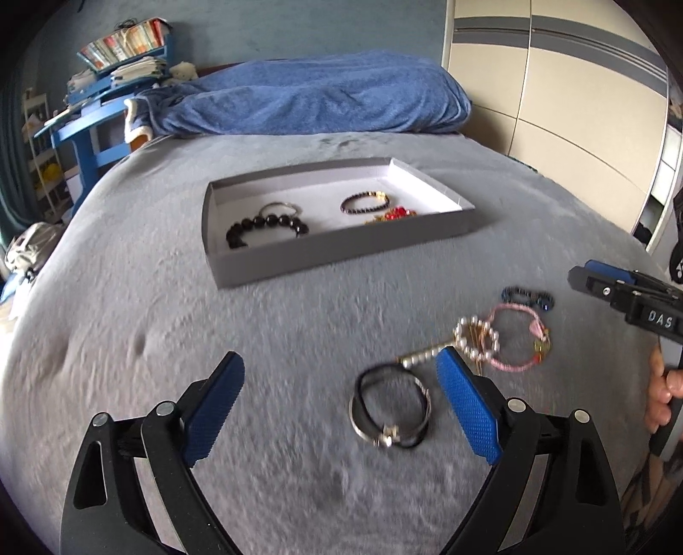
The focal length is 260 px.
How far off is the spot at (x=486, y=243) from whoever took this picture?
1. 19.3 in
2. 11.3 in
2. 11.3 in
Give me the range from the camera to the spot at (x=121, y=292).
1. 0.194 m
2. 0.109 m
1. 0.194 m
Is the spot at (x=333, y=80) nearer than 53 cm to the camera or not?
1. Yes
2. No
2. No
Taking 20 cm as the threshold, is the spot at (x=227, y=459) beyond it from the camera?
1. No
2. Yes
1. No
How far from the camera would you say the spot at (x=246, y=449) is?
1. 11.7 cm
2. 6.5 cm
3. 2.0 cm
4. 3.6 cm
1. 11.7 cm
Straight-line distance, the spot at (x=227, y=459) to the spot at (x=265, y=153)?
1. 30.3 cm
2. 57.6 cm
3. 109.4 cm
2. 57.6 cm
